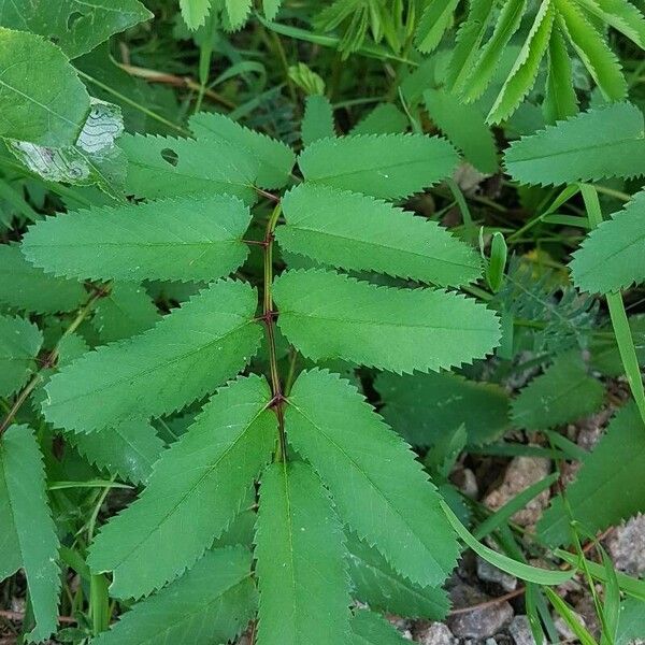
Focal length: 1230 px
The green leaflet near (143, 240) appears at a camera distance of 28 cm.
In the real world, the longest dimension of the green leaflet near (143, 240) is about 5 cm.
